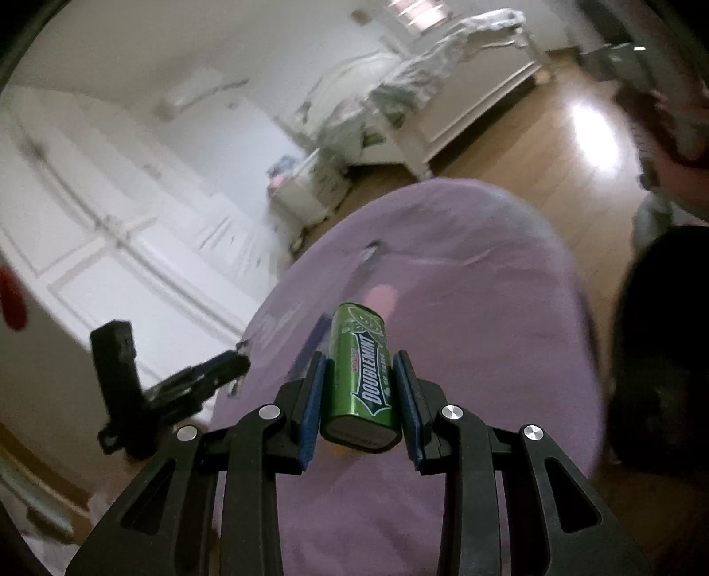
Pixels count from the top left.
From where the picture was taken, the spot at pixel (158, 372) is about 20 inches away.
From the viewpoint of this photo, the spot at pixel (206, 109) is 86 inches away.
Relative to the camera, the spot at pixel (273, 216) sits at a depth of 105 inches.
